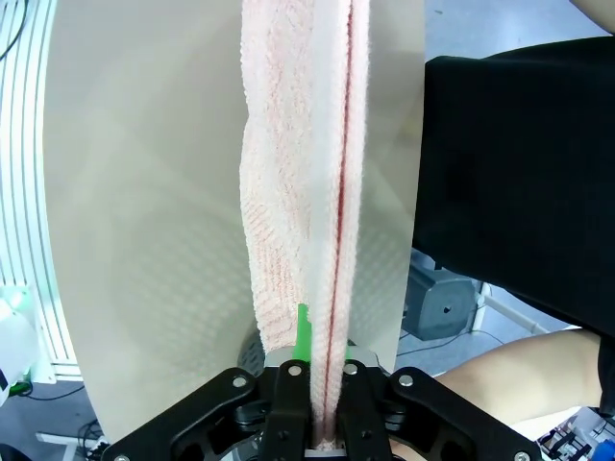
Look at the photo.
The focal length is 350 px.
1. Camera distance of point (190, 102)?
17.1 inches
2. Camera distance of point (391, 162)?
21.4 inches
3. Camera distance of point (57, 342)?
23.0 inches
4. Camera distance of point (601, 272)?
11.2 inches
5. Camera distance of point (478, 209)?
18.2 inches
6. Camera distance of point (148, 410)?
21.0 inches
